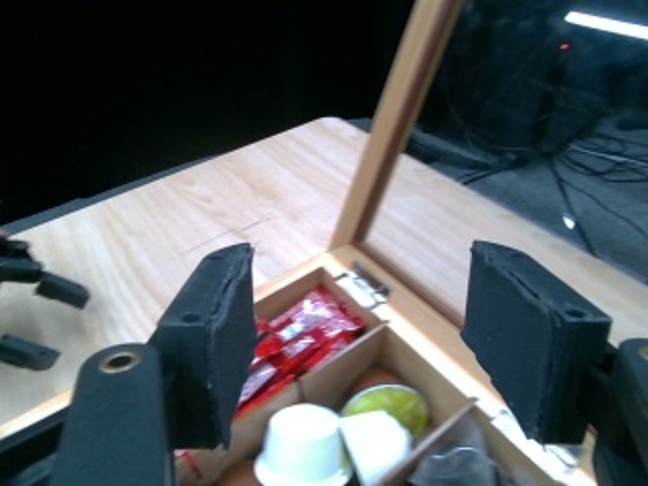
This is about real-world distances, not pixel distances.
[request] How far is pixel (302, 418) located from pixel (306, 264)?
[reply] My estimate is 120mm.
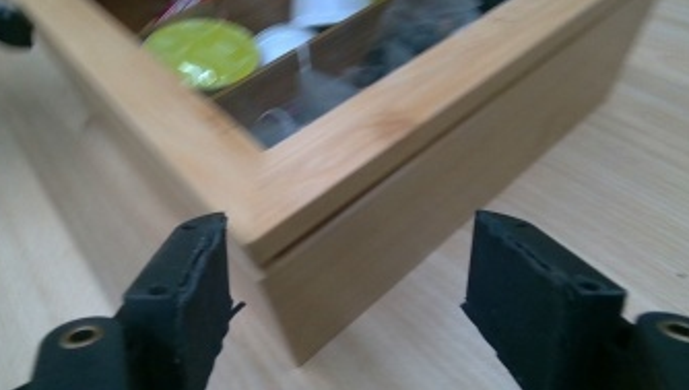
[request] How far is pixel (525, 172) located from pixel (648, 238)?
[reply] My estimate is 61mm.
